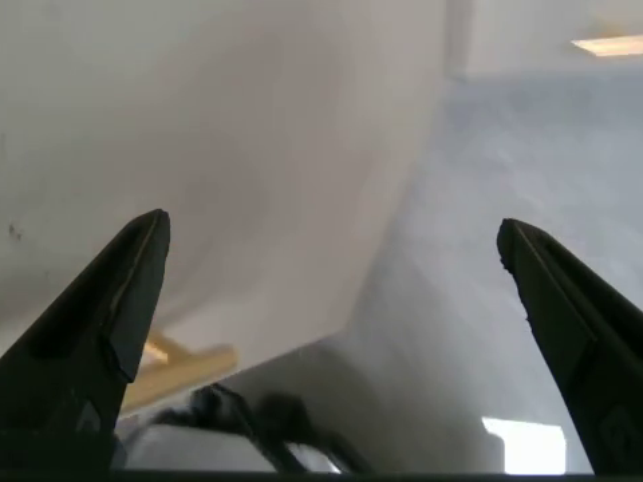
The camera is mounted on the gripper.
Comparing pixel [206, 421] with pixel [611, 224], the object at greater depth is pixel [611, 224].
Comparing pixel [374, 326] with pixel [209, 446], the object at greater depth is pixel [374, 326].
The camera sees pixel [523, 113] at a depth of 69.1 cm.
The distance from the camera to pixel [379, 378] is 69.7 cm.
